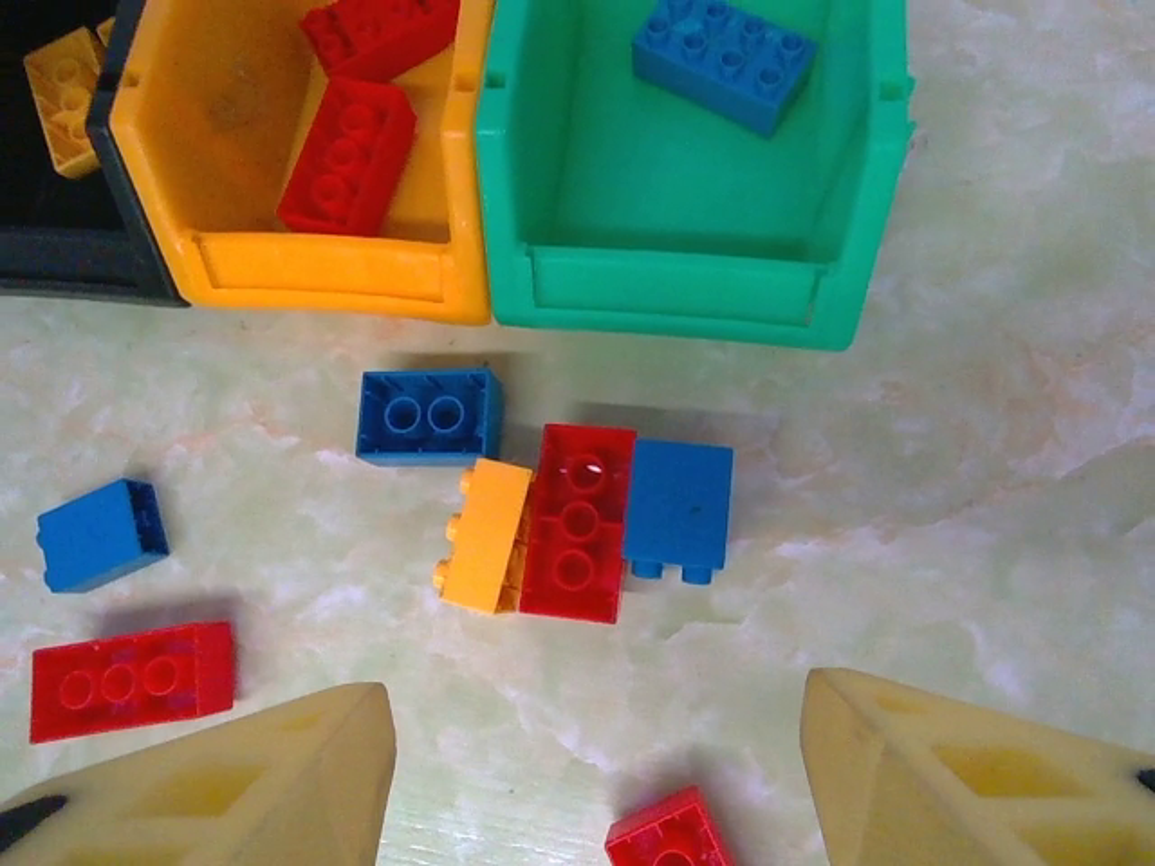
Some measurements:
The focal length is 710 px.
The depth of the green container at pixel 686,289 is 22.8 centimetres.
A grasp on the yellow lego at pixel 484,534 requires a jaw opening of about 2.6 centimetres.
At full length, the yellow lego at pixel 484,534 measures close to 4.8 centimetres.
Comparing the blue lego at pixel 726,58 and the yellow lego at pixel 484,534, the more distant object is the blue lego.
